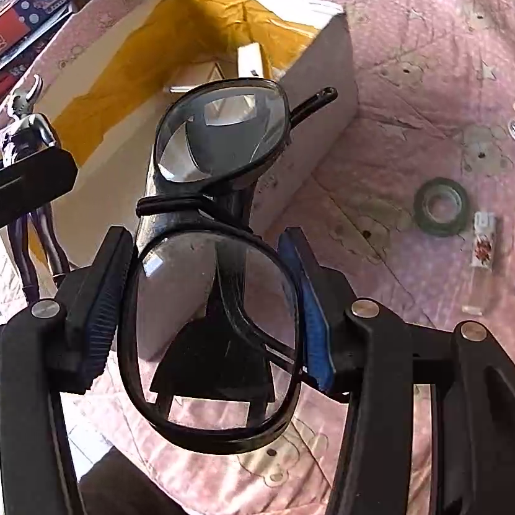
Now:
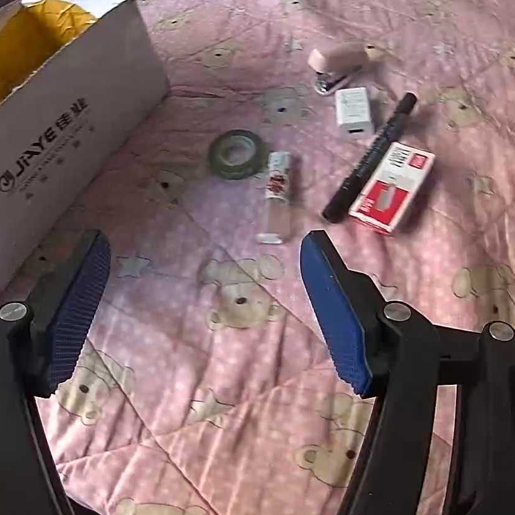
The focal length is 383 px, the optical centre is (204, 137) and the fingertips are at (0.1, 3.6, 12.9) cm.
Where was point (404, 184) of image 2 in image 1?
out of view
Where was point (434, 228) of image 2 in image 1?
out of view
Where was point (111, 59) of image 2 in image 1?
[322, 83]
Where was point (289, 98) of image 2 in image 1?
[487, 141]
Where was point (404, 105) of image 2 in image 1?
out of view
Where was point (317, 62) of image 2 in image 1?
out of view
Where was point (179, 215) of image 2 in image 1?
[383, 273]
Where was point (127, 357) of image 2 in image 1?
[322, 424]
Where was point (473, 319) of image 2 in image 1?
out of view
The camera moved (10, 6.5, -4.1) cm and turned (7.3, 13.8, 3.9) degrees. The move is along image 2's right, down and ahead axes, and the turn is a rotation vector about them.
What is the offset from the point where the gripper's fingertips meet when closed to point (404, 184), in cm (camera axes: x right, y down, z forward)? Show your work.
Match in image 1: out of view, so can't triangulate
Depth by eye ≈ 24.2 cm
Right of the camera ≈ 14.2 cm
Down from the camera ≈ 3.3 cm
From the fingertips = (right, down, depth) - fingertips = (14.2, 3.3, 24.2) - (0.1, 3.6, 12.9) = (14.1, -0.3, 11.3) cm
Between the fingers? no
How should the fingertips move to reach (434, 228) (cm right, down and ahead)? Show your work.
Match in image 1: out of view, so can't triangulate
Depth by eye ≈ 22.8 cm
Right of the camera ≈ 16.2 cm
Down from the camera ≈ 6.4 cm
From the fingertips = (right, down, depth) - fingertips = (16.2, 6.4, 22.8) - (0.1, 3.6, 12.9) = (16.1, 2.8, 9.9) cm
Between the fingers? no
